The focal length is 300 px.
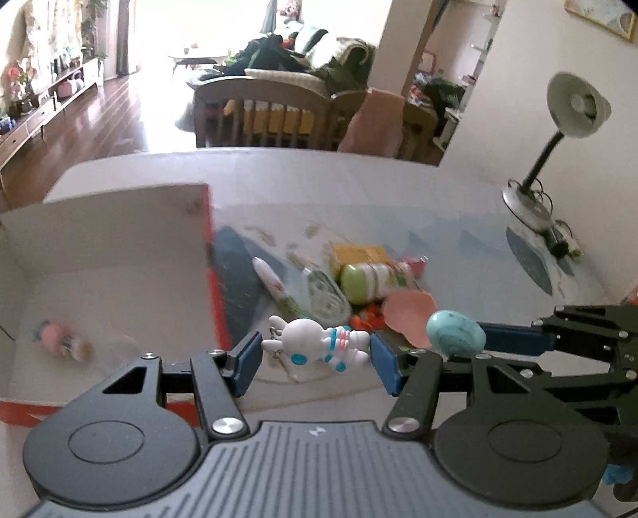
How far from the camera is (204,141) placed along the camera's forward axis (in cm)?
93.3

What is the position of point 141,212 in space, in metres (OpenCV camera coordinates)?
(-0.188, -0.050, 0.275)

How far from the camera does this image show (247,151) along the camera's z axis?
544 mm

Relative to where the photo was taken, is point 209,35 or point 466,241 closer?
point 466,241

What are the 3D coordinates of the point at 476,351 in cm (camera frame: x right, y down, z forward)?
(8.8, 5.1, 14.5)

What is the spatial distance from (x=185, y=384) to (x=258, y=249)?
0.968ft

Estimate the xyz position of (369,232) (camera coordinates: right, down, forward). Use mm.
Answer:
(76, -40, 451)

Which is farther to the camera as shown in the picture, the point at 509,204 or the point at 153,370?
the point at 509,204

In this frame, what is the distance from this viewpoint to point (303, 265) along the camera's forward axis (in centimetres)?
37.8

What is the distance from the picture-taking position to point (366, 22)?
1.712 metres

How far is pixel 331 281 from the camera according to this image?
1.146 feet

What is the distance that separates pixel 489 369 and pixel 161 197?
0.306 meters

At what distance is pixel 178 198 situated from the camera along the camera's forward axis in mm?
281

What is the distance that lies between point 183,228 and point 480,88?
124.1cm

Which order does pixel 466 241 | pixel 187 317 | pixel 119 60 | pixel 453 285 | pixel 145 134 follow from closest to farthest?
1. pixel 187 317
2. pixel 453 285
3. pixel 466 241
4. pixel 145 134
5. pixel 119 60

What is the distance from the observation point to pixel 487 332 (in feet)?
0.519

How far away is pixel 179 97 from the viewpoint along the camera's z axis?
260.5 centimetres

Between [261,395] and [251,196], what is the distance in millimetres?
301

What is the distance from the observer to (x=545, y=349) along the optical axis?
0.138 meters

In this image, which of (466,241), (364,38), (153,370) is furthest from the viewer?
(364,38)

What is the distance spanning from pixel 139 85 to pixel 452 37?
4.706 m

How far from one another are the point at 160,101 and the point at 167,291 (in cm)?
312.6

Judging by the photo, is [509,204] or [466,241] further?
[509,204]
